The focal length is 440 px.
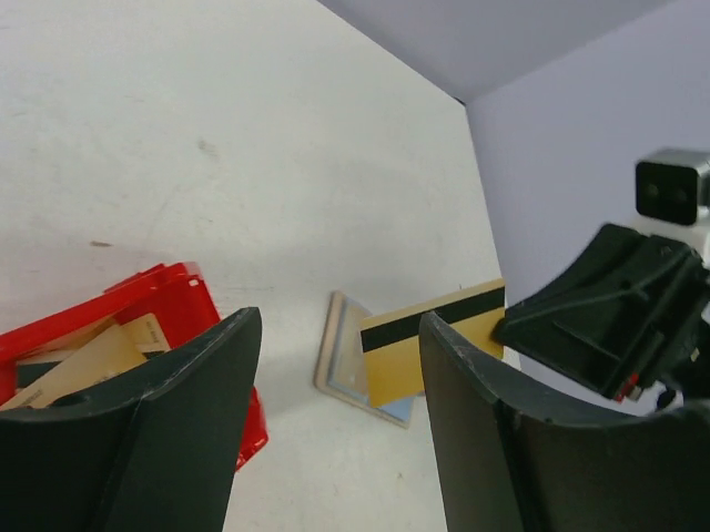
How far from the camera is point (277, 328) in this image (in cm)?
39.2

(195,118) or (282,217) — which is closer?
(195,118)

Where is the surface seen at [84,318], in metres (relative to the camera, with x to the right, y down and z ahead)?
(-0.127, 0.023, 0.205)

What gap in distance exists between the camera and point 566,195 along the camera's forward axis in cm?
79.4

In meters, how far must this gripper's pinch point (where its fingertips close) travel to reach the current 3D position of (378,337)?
0.07

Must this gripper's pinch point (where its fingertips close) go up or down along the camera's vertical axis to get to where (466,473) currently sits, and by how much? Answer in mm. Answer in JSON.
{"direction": "down", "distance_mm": 23}

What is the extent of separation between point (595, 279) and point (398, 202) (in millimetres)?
367

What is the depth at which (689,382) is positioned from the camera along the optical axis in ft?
0.95

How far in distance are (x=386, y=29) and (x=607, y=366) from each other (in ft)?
1.96

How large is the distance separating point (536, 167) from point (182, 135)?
68.4cm

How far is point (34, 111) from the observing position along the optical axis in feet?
0.92

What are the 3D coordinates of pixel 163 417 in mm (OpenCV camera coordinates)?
(-34, 26, 77)

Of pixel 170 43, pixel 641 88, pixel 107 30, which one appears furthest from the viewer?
pixel 641 88

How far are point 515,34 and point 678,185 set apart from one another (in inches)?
22.69

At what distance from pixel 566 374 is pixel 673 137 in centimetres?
64.7

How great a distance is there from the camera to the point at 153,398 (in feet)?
0.25

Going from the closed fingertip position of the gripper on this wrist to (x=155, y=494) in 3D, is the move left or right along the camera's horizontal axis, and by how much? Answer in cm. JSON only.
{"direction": "left", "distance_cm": 2.9}

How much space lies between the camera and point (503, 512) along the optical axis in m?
0.07

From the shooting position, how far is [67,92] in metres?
0.30

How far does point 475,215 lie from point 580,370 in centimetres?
57.8

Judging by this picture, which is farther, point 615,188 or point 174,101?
point 615,188

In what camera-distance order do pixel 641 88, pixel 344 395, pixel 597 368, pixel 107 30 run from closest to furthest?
pixel 597 368
pixel 107 30
pixel 344 395
pixel 641 88

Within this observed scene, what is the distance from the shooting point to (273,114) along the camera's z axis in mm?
451

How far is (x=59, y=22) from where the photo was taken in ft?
1.00

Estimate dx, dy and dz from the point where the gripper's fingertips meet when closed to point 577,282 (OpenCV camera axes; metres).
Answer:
(0.140, -0.010, 0.111)

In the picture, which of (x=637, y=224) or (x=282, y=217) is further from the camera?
(x=282, y=217)

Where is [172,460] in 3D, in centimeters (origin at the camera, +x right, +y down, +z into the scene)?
(-3.4, 3.6, 8.1)
